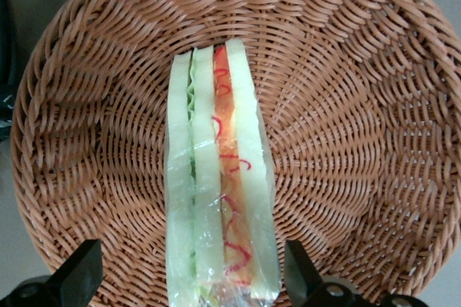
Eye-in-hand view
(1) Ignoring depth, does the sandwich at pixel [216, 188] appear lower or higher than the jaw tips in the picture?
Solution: Higher.
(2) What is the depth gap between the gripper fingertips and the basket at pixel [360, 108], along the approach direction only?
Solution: 0.070m.
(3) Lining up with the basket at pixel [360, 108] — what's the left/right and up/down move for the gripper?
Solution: Right by 0.114m, up by 0.067m.
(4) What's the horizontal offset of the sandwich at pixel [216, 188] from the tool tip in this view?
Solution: Right by 0.011m.
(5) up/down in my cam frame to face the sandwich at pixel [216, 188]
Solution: Up.
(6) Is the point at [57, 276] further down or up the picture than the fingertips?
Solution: Down.
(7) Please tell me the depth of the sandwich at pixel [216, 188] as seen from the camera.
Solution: 0.152m.
